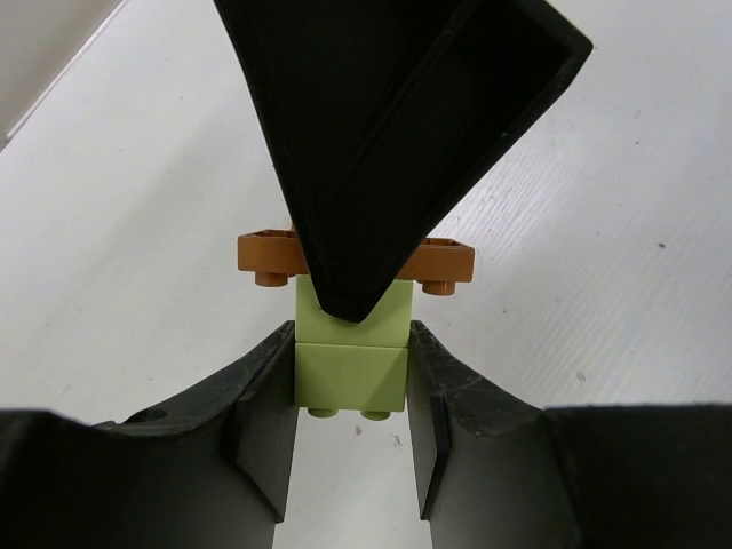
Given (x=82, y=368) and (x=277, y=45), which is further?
(x=82, y=368)

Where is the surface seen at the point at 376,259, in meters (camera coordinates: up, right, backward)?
(0.005, 0.002, -0.107)

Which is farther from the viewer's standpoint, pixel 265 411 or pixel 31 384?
pixel 31 384

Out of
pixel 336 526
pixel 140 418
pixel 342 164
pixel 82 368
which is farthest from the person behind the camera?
pixel 82 368

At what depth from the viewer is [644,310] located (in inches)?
10.65

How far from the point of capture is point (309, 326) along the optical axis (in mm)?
122

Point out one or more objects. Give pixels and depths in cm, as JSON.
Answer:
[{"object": "pale green plastic brick", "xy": [348, 371], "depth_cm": 12.4}]

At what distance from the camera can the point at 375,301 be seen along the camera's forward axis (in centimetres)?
11.4

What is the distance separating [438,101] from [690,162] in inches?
11.09

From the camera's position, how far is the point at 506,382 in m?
0.280

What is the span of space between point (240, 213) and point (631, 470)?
14.43 inches

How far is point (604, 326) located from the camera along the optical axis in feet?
0.899

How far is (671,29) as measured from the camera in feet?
1.040

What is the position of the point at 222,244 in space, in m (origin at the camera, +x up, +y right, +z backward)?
(0.030, -0.120, -0.365)

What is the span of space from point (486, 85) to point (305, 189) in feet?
0.137

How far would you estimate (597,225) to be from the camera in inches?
11.49

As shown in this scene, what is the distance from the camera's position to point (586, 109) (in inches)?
12.47

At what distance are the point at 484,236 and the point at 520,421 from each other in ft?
0.839
